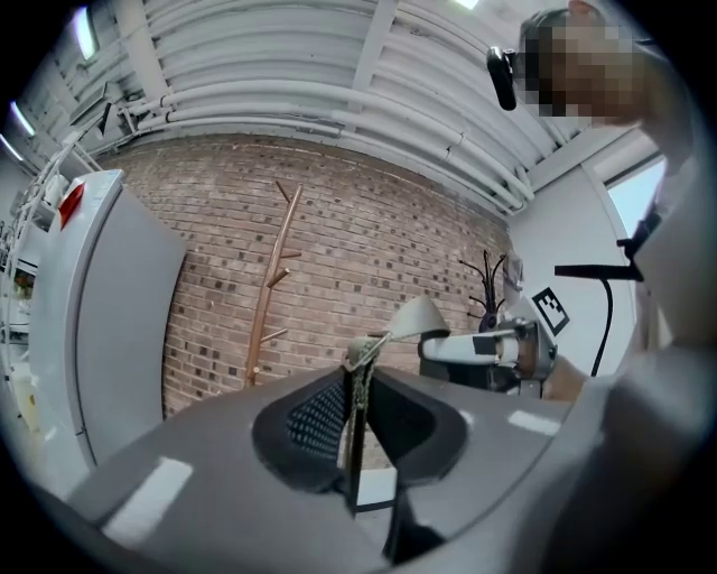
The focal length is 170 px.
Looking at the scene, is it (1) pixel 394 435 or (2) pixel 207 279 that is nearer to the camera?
(1) pixel 394 435

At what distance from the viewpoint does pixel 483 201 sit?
1.404m

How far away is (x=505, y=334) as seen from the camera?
135mm

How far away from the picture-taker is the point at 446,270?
3.527ft

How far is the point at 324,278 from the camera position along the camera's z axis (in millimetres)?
874

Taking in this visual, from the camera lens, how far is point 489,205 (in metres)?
1.421

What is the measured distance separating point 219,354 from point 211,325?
0.152 metres

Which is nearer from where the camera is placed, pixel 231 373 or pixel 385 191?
pixel 231 373

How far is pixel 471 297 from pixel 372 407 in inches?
46.15

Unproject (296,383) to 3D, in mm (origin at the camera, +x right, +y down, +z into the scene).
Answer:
(-27, 44, 68)

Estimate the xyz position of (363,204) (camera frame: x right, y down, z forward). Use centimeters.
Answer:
(4.4, -52.7, 102.7)

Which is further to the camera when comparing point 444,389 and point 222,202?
point 222,202

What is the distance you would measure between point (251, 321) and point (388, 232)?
3.029 ft

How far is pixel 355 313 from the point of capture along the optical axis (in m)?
0.875

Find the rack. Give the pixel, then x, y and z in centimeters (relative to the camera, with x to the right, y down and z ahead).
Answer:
(276,280), at (-24.0, -1.5, 47.4)

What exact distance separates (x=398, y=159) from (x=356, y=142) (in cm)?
36.3

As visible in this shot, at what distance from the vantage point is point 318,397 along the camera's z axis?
0.217 feet

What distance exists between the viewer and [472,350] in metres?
0.137

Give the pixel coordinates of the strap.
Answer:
(360, 355)
